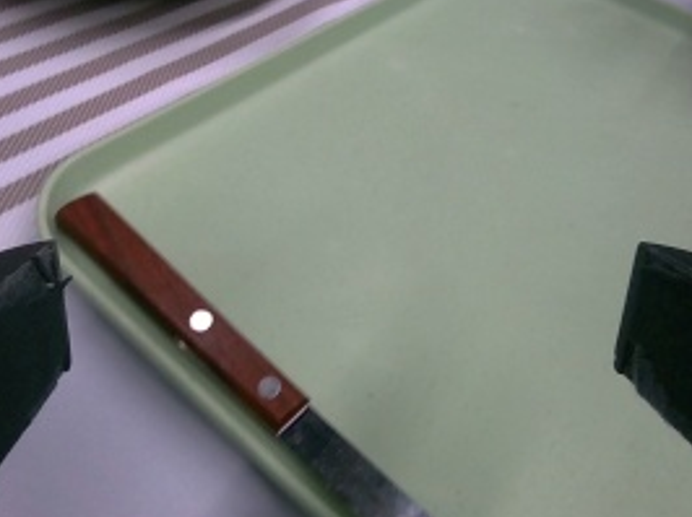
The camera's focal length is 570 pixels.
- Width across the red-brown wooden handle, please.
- 0.013 metres
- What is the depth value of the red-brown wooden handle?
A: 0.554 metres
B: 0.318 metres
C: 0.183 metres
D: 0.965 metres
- C
